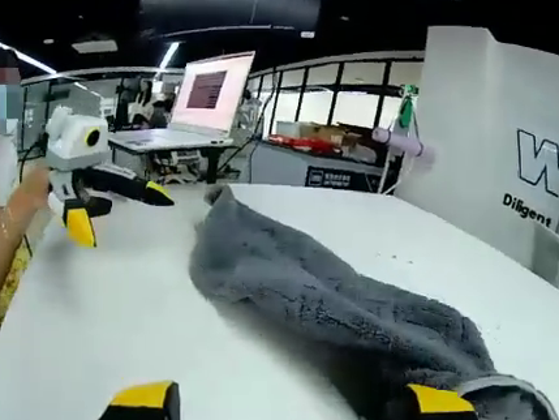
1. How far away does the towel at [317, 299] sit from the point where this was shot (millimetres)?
Roughly 207 mm.
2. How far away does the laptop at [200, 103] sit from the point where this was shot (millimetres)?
Roughly 732 mm.
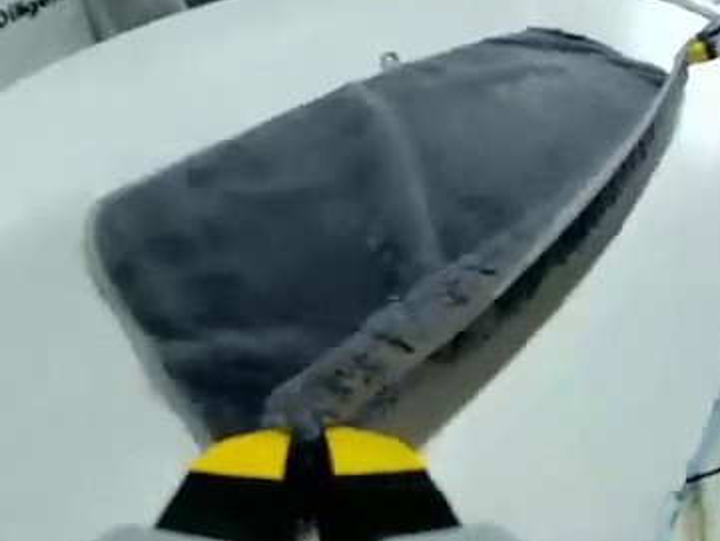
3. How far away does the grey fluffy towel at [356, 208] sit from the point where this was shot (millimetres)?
Roughly 227 mm.
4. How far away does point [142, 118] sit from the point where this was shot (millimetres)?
Roughly 389 mm.
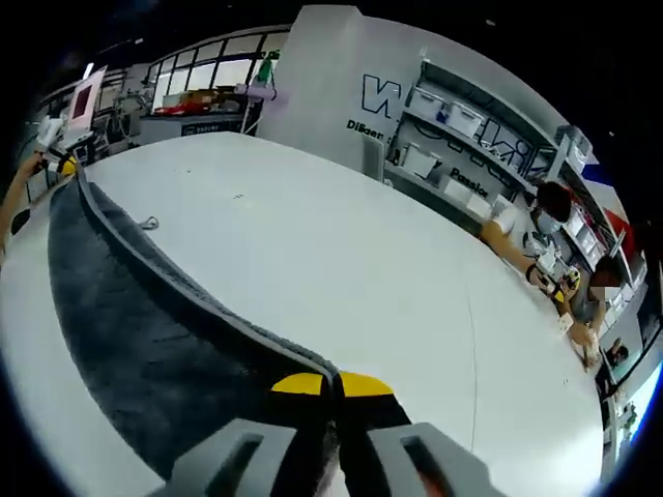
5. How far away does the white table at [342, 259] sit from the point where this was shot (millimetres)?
Roughly 331 mm.
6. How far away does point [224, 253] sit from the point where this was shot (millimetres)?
Roughly 260 mm.
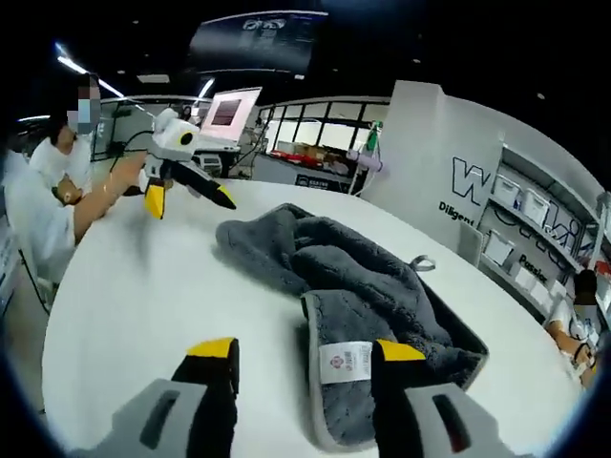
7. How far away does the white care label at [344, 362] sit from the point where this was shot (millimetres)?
Roughly 124 mm.
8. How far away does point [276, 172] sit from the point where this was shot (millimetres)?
Roughly 2457 mm.
